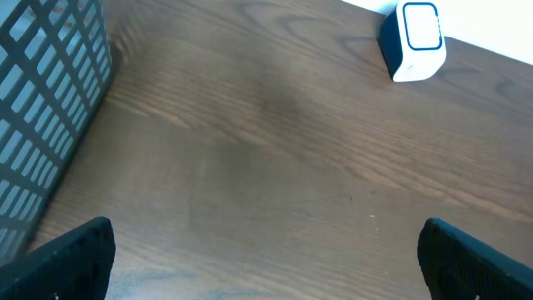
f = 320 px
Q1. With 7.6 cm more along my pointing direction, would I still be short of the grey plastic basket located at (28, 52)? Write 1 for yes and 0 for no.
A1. 1

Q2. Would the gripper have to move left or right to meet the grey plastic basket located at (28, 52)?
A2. Left, I think.

